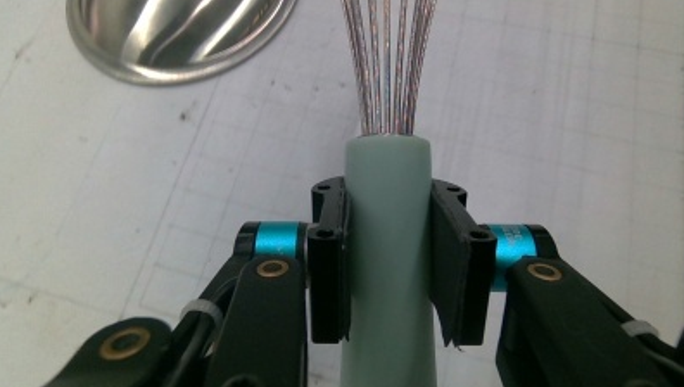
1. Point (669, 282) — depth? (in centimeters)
Estimated at 16.1 centimeters.
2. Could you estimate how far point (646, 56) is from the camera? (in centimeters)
Roughly 19.7 centimeters.
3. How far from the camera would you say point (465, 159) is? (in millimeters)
About 185 millimeters.
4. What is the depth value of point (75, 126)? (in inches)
Close to 8.1 inches.
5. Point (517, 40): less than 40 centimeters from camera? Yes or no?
yes
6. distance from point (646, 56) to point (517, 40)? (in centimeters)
I get 6.8 centimeters.
